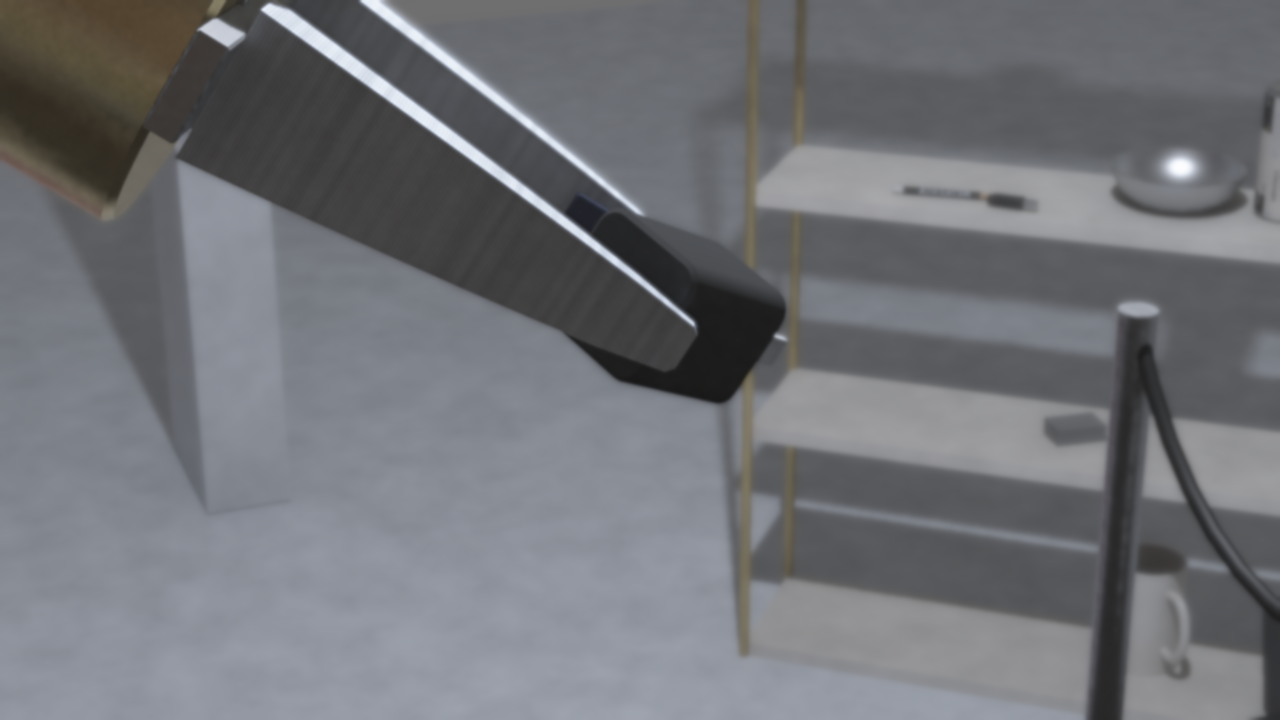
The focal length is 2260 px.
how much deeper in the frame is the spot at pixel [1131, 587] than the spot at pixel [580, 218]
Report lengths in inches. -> 13.6 in
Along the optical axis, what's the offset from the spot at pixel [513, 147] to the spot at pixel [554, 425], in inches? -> 96.8 in
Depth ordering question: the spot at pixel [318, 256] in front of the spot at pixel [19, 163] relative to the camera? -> No
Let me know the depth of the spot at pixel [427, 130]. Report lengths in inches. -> 15.0 in
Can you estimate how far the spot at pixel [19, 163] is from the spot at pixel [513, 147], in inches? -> 3.9 in
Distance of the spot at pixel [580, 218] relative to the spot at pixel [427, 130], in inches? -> 2.9 in
